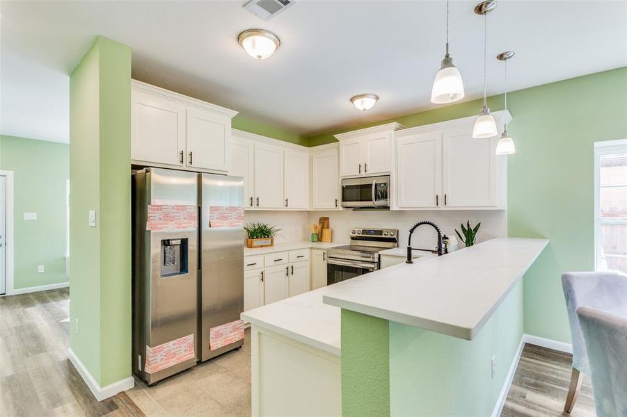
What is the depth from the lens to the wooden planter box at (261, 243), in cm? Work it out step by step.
Edges: (246, 243), (273, 242)
True span across the view ~ 36.2 cm
Apparent span = sqrt((273 - 246)**2 + (243 - 242)**2) = 27 px
Focal length ~ 300 px
Distance = focal length * true span / apparent span = 300 * 36.2 / 27 = 402.2 cm
